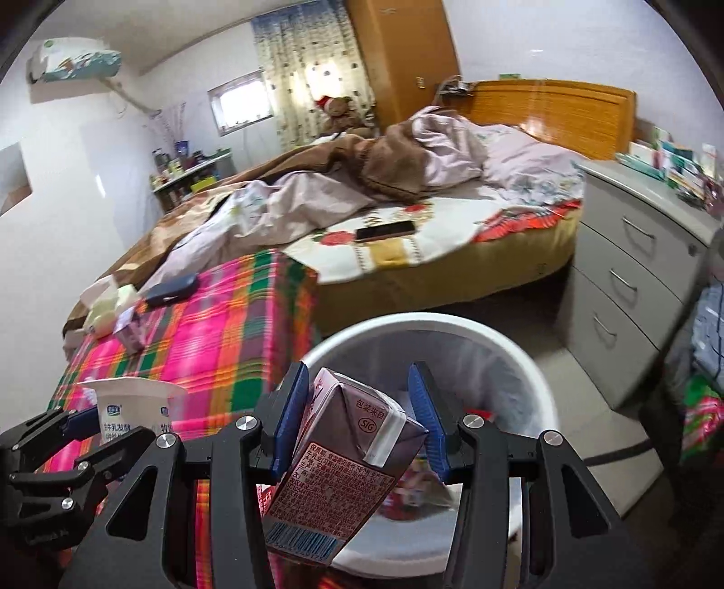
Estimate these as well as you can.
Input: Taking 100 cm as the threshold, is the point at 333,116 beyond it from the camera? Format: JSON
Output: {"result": true}
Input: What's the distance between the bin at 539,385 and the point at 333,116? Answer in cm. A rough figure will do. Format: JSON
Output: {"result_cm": 257}
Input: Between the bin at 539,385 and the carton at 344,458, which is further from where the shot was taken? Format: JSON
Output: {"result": "bin"}
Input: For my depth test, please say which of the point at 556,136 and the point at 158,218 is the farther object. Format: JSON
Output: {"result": "point at 158,218"}
